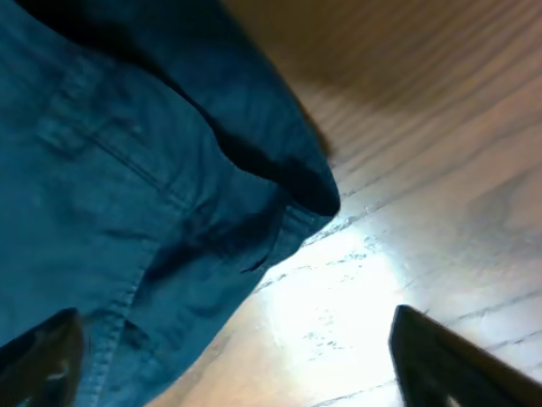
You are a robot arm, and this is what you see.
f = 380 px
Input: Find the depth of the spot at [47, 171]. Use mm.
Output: 183 mm
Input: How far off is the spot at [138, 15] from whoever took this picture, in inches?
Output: 6.3 in
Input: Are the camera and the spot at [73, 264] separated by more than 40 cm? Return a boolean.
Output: False
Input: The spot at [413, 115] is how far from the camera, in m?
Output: 0.164 m
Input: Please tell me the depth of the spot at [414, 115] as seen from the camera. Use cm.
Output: 16.4 cm
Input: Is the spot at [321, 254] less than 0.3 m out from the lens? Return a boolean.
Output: True
